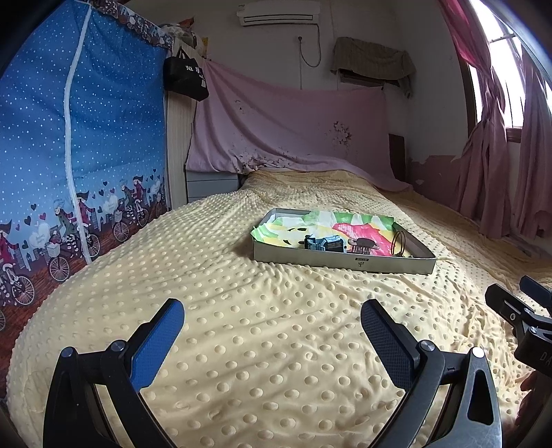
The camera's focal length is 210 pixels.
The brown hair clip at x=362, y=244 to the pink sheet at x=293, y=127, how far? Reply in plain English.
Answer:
distance from the brown hair clip at x=362, y=244 to the pink sheet at x=293, y=127 is roughly 158.7 centimetres
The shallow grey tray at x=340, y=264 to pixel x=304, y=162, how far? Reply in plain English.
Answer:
distance from the shallow grey tray at x=340, y=264 to pixel x=304, y=162 is roughly 127.3 centimetres
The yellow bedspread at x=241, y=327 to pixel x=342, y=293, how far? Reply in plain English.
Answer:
distance from the yellow bedspread at x=241, y=327 to pixel x=342, y=293 is roughly 14.6 centimetres
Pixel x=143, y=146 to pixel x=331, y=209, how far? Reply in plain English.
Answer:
distance from pixel x=143, y=146 to pixel x=331, y=209 is roughly 96.3 centimetres
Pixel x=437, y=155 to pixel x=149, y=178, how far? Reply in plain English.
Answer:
distance from pixel x=437, y=155 to pixel x=149, y=178 is roughly 194.1 centimetres
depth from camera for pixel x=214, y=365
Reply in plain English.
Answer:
In this image, the depth of pixel x=214, y=365 is roughly 17.1 centimetres.
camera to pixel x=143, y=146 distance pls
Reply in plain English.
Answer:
Looking through the camera, pixel x=143, y=146 is about 87.2 centimetres away.
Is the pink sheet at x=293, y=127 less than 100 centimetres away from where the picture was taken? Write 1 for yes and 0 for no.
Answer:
0
